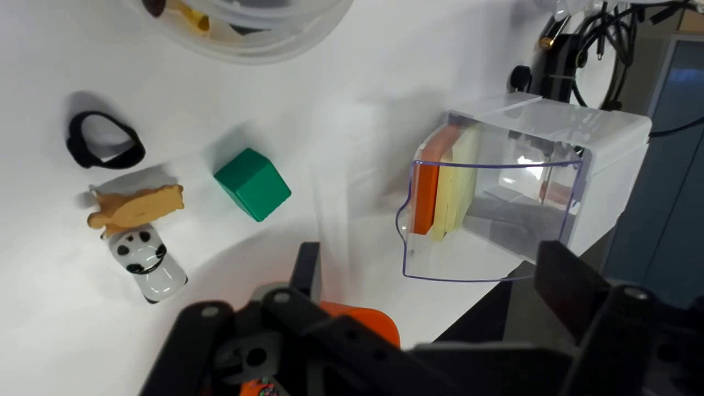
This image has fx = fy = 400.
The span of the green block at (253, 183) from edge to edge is 1.7 inches.
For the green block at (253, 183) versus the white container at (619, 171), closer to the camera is the green block.
